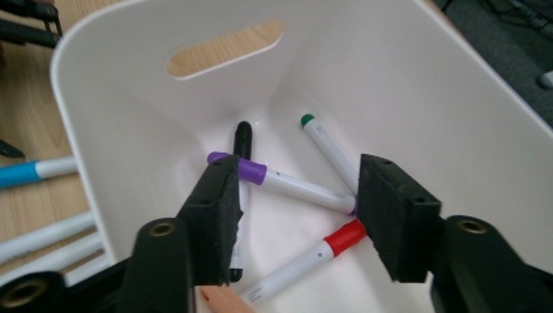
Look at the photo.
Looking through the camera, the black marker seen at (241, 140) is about 24.9 centimetres away.
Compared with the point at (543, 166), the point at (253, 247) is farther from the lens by 9.5 centimetres.
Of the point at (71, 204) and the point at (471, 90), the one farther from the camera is the point at (71, 204).
